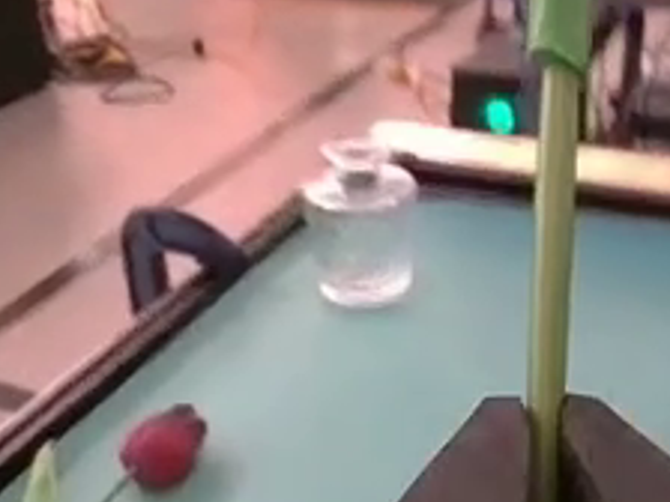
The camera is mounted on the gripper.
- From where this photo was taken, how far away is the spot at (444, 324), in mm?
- Approximately 599 mm.
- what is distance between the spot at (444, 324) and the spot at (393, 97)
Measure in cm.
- Approximately 304.4 cm.
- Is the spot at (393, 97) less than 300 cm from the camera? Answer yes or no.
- No.
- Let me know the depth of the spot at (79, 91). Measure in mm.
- Approximately 3873 mm.
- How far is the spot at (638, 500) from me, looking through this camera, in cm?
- Approximately 7.5 cm.
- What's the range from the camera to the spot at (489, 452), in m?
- Approximately 0.086 m.
